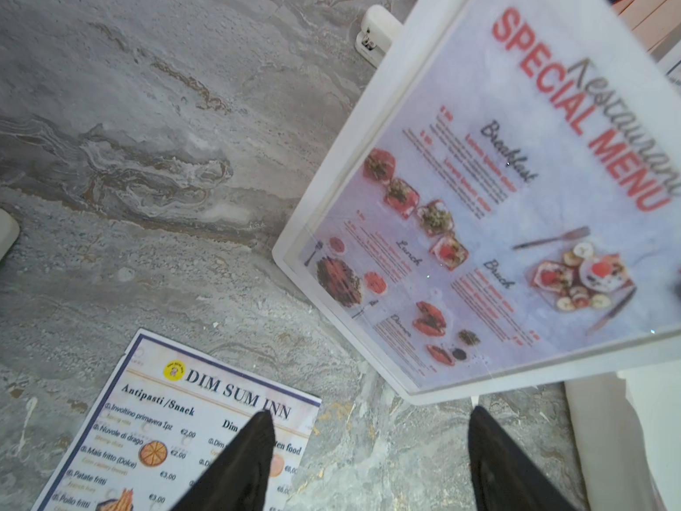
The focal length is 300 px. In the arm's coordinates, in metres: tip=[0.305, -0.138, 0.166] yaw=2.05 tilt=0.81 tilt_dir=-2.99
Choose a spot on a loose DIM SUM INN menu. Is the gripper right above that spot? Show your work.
Loose DIM SUM INN menu: at (193, 440)
Spot straight below the gripper: (307, 377)
Error right in the image ≈ -0.074 m
Error up in the image ≈ -0.035 m
Image right, in the arm's axes = (cos(yaw), sin(yaw)) = (cos(2.05), sin(2.05)) = (-0.461, 0.887)
Image up, in the arm's axes = (-sin(yaw), cos(yaw)) = (-0.887, -0.461)
Move = error right × image right + error up × image up = -0.074 × (-0.461, 0.887) + (-0.035) × (-0.887, -0.461) = (0.065, -0.050) m
Target = tip + move = (0.305, -0.138) + (0.065, -0.050) = (0.370, -0.188) m
Length of the move = √(0.065² + (-0.050)²) = 0.082 m
Lined up (within 0.02 m)? 0.082 ≥ 0.02, so no
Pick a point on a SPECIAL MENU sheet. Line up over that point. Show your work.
SPECIAL MENU sheet: at (521, 203)
Spot straight below the gripper: (307, 377)
Error right in the image ≈ 0.058 m
Error up in the image ≈ 0.073 m
Image right, in the arm's axes = (cos(yaw), sin(yaw)) = (cos(2.05), sin(2.05)) = (-0.461, 0.887)
Image up, in the arm's axes = (-sin(yaw), cos(yaw)) = (-0.887, -0.461)
Move = error right × image right + error up × image up = 0.058 × (-0.461, 0.887) + 0.073 × (-0.887, -0.461) = (-0.091, 0.018) m
Target = tip + move = (0.305, -0.138) + (-0.091, 0.018) = (0.214, -0.120) m
Length of the move = √((-0.091)² + 0.018²) = 0.093 m
Lined up already (within 0.02 m)? 0.093 ≥ 0.02, so no
